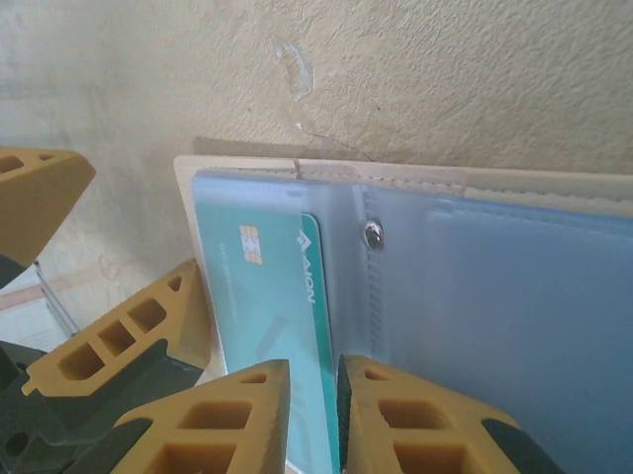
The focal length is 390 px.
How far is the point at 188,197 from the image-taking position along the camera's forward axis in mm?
151

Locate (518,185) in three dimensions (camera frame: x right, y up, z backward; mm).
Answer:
(34, 8, -65)

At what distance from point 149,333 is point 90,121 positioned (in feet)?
0.488

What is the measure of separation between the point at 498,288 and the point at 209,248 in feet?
0.278

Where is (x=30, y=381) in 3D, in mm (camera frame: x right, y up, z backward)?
(-83, -43, -113)

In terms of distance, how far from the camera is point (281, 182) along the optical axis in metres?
0.094

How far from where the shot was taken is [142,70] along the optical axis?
0.152 m

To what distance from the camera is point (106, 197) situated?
23.3cm

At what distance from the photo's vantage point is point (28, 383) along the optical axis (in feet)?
0.368

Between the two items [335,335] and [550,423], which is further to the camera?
[335,335]

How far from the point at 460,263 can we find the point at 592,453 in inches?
1.55

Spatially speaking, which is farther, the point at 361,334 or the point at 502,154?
the point at 361,334

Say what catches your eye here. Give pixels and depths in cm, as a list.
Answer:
- card holder (445,178): 7.3 cm
- teal credit card (267,296): 10.8 cm

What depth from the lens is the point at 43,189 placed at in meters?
0.176

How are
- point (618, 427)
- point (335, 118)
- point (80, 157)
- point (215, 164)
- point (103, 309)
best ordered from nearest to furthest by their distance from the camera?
point (618, 427) < point (335, 118) < point (215, 164) < point (80, 157) < point (103, 309)

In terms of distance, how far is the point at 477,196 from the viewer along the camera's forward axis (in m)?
0.069

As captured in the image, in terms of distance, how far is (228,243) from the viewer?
11.4cm

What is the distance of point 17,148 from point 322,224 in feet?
0.552
